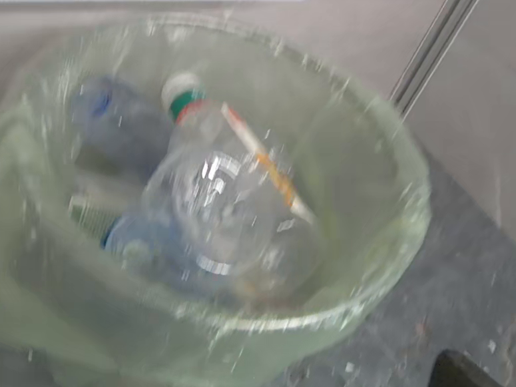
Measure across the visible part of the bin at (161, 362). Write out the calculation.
Actual span ≈ 23.2 cm
Opposite edges: (13, 82), (335, 342)
Span in pixels = √((335 - 13)² + (342 - 82)²) = 414 px
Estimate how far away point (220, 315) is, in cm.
20.1
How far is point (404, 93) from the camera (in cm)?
89.3
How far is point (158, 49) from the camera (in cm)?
38.5
